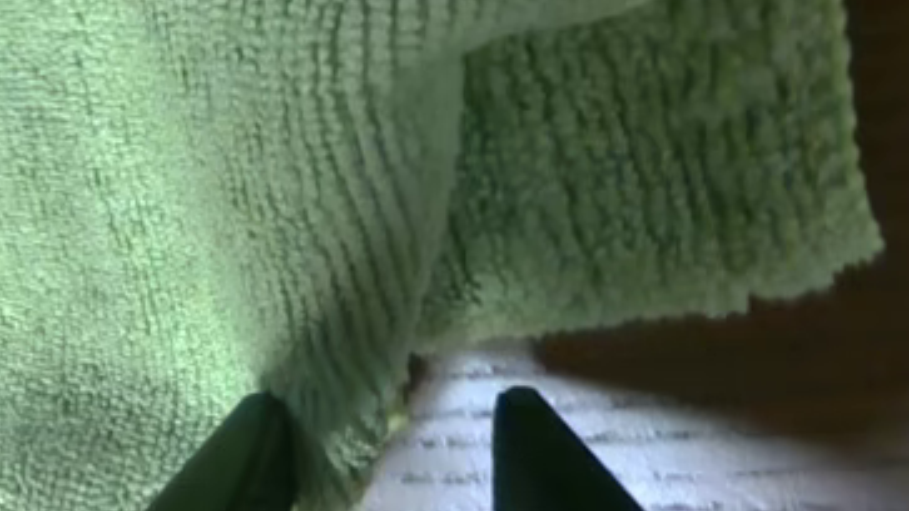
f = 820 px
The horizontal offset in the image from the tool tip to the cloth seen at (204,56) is 2 centimetres left.
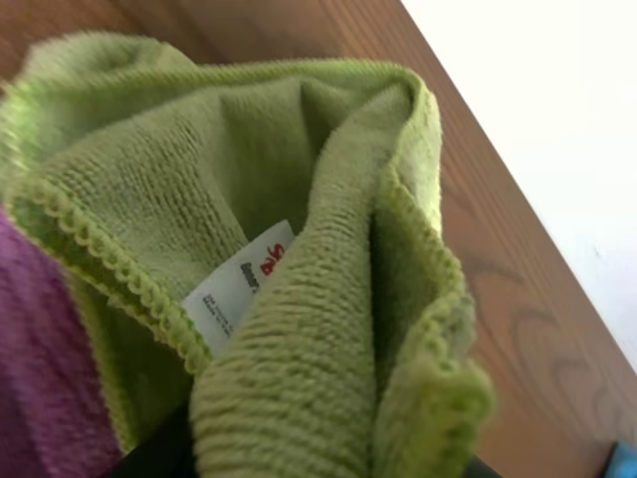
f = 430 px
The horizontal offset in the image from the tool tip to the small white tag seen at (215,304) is 2 centimetres left.
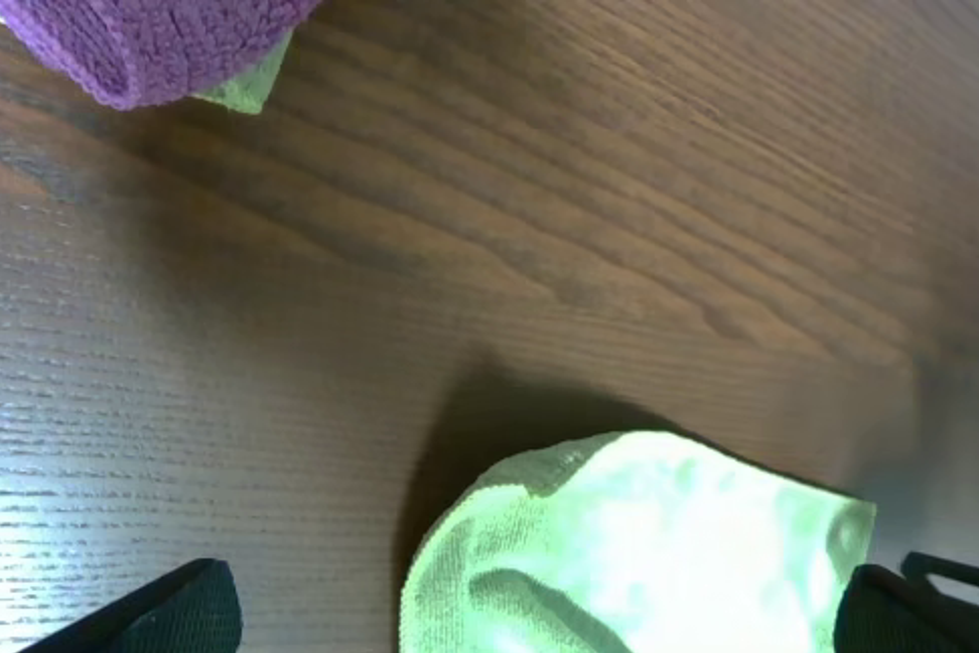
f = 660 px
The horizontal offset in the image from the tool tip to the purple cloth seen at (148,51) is 7 centimetres left.
